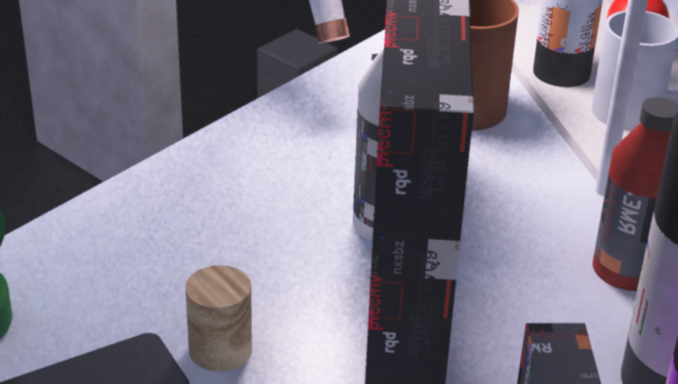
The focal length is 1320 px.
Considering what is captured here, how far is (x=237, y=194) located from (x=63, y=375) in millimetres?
273

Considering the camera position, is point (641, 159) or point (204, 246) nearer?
point (641, 159)

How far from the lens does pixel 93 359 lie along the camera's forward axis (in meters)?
1.010

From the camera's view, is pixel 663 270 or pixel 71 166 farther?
pixel 71 166

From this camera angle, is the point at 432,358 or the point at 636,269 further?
the point at 636,269

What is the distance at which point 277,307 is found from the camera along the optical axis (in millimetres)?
1078

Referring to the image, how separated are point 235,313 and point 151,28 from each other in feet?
4.296

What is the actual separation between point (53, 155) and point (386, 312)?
178.2 centimetres

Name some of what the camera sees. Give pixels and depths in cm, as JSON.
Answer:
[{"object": "cylinder", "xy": [219, 318], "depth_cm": 98.3}]

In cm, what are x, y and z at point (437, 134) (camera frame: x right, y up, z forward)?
(6.0, 3.5, 80.0)

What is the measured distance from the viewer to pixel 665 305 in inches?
36.88

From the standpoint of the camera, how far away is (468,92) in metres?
0.807

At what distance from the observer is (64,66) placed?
2.407m

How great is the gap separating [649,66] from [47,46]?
4.738 feet

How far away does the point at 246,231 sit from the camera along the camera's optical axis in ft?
3.800

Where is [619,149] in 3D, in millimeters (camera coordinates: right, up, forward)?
(226, 34, 1062)

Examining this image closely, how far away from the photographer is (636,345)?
981 mm

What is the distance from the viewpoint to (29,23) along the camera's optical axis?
2.423 m
